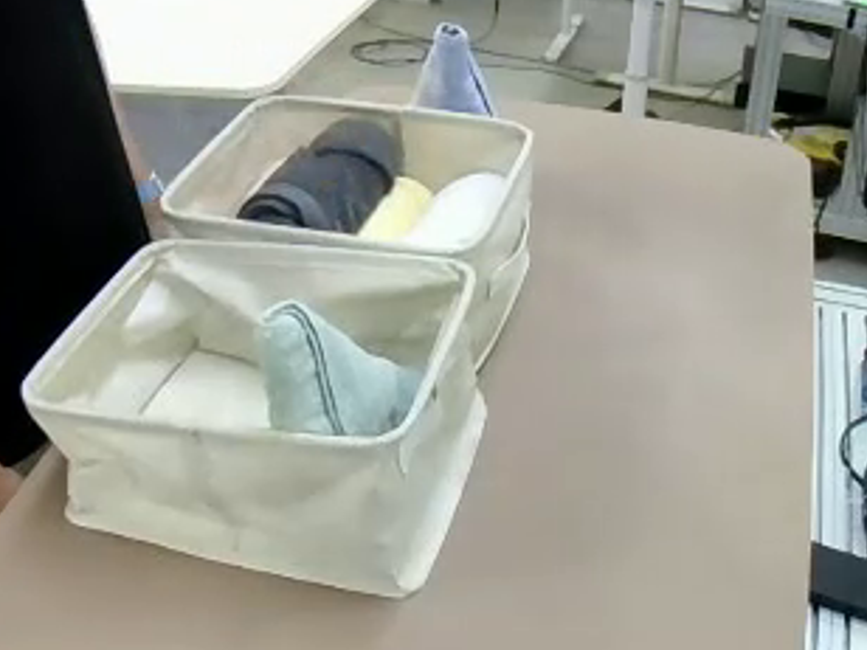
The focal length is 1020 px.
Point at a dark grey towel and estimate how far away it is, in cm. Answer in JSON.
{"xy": [333, 181], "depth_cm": 82.2}
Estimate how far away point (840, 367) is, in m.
1.109
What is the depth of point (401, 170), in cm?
96.0
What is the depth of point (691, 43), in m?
3.894
